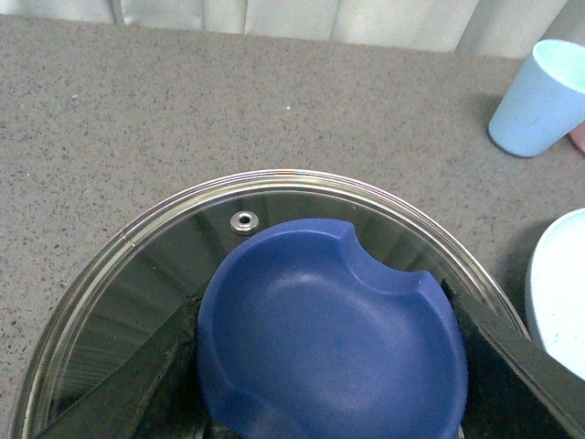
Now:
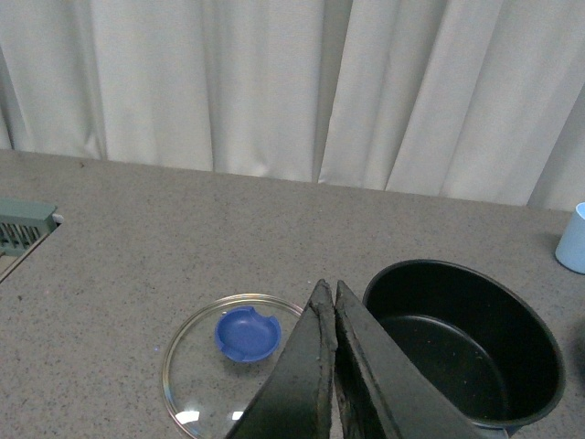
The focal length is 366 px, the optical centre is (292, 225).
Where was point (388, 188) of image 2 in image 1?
[247, 30]
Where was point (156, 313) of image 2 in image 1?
out of view
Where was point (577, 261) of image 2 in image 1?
[518, 139]
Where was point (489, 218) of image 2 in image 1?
[401, 74]
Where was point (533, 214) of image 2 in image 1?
[462, 65]
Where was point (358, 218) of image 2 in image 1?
[188, 87]
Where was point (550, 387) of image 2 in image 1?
out of view
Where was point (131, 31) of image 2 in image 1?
out of view
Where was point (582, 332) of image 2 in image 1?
[517, 258]
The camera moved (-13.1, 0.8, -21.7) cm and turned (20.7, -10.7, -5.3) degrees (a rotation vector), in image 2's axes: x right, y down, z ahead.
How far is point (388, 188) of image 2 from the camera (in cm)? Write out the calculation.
In image 1: (247, 30)
Lens distortion: small
Corrected for the turn = (247, 30) rotated by (-20.7, 10.7, 5.3) degrees = (328, 178)
Disparity in x = 328 - 388 = -60 px
Pixels from centre = 328 - 292 = 36 px
Depth = (focal length × move right - pixels from centre × move ahead) / disparity = (366 × (-13.1) - 36 × (-21.7)) / (-60) = (-4794.6 - (-781.2)) / (-60) = -4013.4 / (-60) = 66.9 cm
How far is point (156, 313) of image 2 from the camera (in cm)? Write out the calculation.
In image 1: out of view, so can't triangulate
Depth by eye ≈ 40.9 cm
